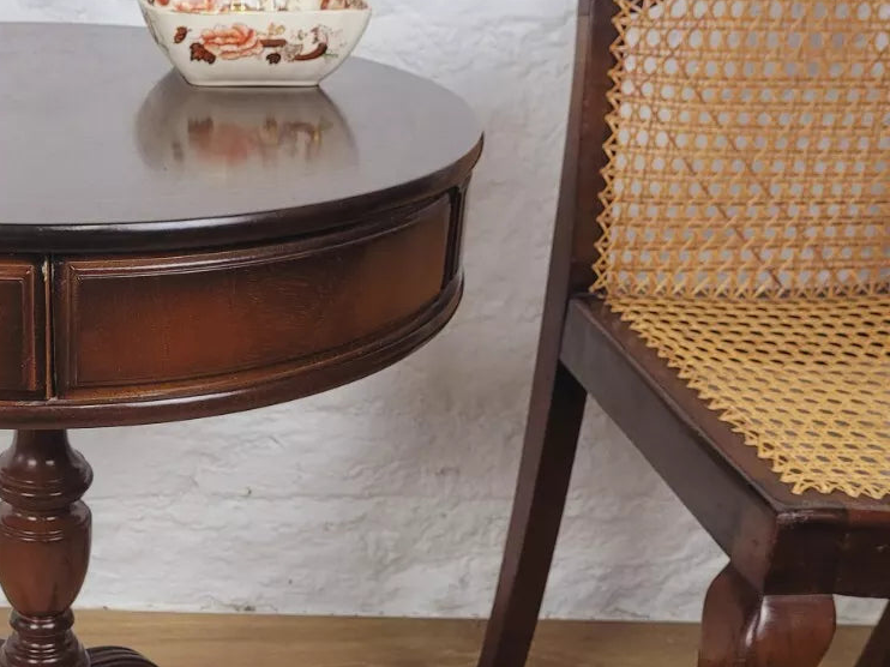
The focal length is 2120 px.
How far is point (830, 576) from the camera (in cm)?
117.3
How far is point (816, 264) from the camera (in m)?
1.51
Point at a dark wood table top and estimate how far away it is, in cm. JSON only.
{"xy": [25, 145], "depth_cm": 119.3}
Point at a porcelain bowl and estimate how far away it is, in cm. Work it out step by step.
Position in the image: (253, 28)
Edges: (146, 22), (361, 31)
Span in pixels = sqrt((361 - 146)^2 + (31 - 22)^2) = 215 px
Real span: about 13.3 cm
Distance from the camera = focal length * real span / span in pixels = 2120 * 13.3 / 215 = 131.1 cm
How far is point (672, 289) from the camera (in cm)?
149.5
